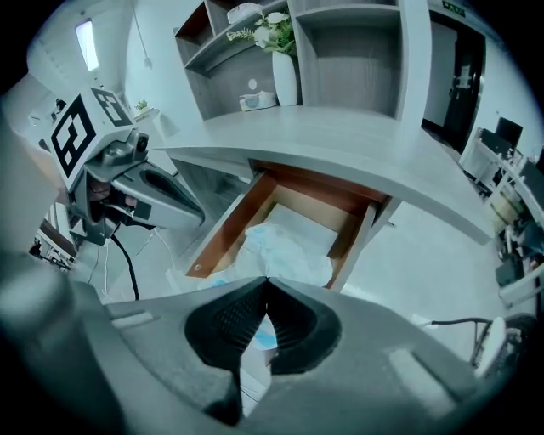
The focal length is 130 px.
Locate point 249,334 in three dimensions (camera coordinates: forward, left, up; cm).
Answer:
(8.3, 1.7, -9.6)

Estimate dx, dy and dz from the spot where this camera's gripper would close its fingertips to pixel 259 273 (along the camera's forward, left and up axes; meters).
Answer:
(0.017, 0.004, -0.004)

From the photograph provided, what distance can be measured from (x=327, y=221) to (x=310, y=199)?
0.054 metres

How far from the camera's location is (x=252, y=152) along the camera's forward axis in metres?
0.122

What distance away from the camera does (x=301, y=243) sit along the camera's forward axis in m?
0.193

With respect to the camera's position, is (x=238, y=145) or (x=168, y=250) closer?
(x=238, y=145)

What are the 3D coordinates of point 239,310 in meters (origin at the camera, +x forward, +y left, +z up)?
(0.071, 0.020, -0.060)

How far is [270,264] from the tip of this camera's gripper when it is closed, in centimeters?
1.8

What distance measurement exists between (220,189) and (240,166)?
696 mm

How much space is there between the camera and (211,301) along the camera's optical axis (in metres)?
0.060

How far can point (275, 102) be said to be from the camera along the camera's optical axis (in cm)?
41.5

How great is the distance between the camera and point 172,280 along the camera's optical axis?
0.481 feet

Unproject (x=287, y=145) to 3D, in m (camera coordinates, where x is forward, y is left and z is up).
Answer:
(0.111, -0.016, 0.066)

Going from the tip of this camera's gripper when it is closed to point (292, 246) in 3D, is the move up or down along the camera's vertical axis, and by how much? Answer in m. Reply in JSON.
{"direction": "up", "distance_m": 0.021}

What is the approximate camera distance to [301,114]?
22.0 centimetres

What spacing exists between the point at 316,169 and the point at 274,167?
0.388ft

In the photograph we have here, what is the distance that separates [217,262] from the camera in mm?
224

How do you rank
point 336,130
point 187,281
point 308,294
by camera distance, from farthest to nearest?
point 187,281, point 336,130, point 308,294

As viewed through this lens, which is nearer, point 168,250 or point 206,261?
point 206,261

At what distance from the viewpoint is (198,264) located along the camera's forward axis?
19.1cm

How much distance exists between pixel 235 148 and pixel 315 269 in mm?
154

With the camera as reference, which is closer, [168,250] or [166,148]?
[166,148]

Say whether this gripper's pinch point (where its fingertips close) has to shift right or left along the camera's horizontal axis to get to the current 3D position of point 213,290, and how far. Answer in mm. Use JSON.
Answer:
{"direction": "left", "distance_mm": 31}

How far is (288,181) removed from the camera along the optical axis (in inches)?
9.31

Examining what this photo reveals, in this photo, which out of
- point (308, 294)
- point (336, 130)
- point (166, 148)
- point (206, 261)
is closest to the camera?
point (308, 294)

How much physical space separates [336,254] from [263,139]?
18.6 centimetres

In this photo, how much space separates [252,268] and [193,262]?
4.73 inches
